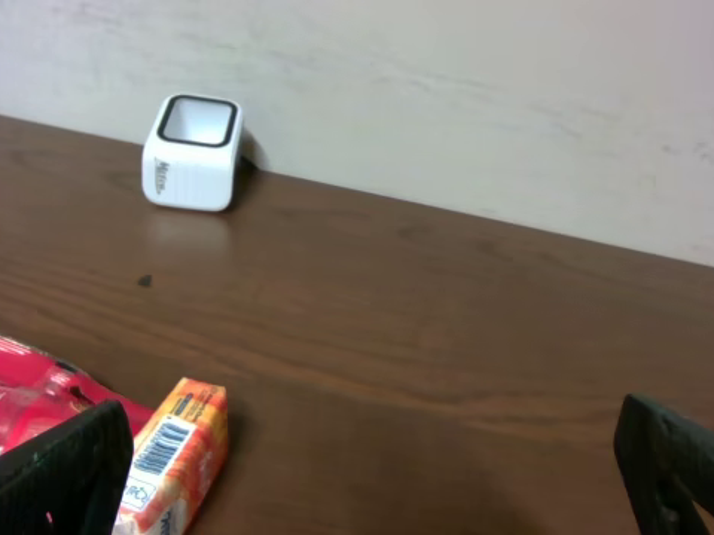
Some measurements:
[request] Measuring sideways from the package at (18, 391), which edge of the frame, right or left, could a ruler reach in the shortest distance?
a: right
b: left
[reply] b
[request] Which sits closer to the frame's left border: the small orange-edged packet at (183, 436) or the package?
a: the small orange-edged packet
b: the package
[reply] b
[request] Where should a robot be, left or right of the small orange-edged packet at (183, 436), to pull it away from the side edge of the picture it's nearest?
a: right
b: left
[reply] a
